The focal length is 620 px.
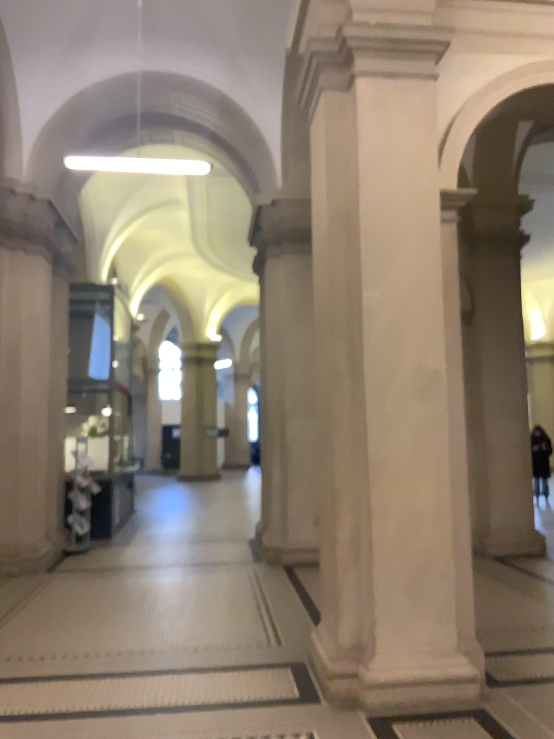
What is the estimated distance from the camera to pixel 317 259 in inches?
177

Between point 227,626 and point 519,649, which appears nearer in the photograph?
point 519,649

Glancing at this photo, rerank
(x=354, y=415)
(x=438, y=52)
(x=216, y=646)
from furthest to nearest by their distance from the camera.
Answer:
(x=216, y=646) > (x=438, y=52) > (x=354, y=415)

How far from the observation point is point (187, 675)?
3.99 metres

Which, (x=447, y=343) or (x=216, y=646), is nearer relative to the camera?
(x=447, y=343)

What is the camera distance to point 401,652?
370cm

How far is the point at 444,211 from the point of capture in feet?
13.5

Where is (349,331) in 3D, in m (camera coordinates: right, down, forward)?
(0.48, -0.19, 4.04)

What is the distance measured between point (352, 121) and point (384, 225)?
73cm

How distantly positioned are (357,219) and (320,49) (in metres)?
1.34

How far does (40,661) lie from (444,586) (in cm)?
278

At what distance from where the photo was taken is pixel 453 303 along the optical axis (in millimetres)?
4152

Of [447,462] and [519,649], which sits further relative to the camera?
[519,649]

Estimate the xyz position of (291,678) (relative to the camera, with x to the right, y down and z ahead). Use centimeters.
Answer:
(10, 202, 395)

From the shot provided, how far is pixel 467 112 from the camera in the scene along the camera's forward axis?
14.1 feet

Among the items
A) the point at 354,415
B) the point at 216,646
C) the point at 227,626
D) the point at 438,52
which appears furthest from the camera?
the point at 227,626

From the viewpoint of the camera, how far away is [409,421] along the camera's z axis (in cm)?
390

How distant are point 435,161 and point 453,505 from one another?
229 cm

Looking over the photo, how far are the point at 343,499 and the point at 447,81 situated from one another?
3004 mm

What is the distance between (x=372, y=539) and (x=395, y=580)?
27 cm

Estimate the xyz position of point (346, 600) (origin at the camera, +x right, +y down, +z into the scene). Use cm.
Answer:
(45, 152, 394)

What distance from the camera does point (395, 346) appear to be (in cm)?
393

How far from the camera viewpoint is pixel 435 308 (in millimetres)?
4035
